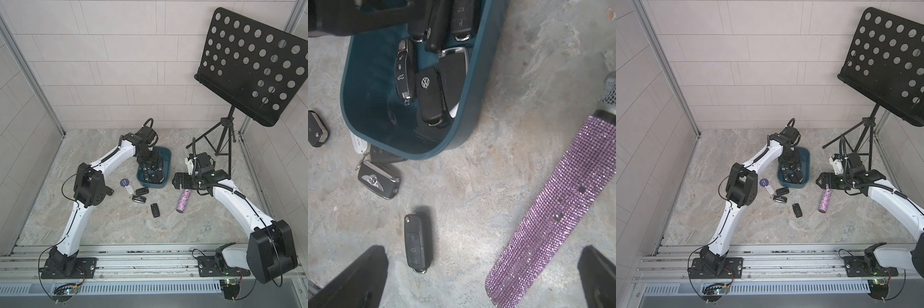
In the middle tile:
Along where the gripper points, the separation between its tips and the purple glitter microphone located at (x=574, y=192) is 6.6 cm.
Laterally, the purple glitter microphone located at (x=574, y=192) lies away from the gripper tips by 7.4 cm right.
